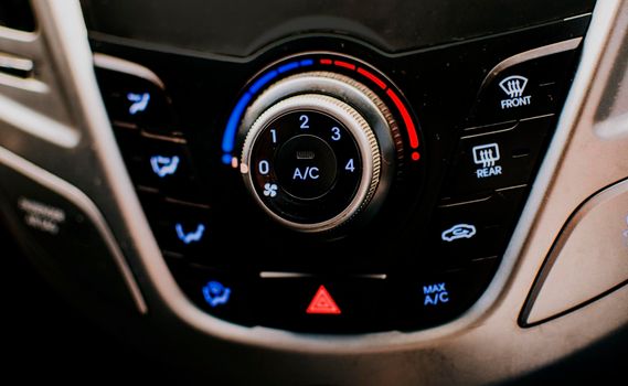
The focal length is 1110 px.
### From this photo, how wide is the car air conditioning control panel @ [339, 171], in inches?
5.5 in

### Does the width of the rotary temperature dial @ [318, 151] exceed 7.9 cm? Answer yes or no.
no

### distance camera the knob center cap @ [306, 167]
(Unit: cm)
36.6 cm

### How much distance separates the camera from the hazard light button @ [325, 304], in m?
0.395 m

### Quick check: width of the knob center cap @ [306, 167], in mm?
21 mm

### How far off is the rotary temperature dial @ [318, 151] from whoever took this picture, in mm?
365 mm

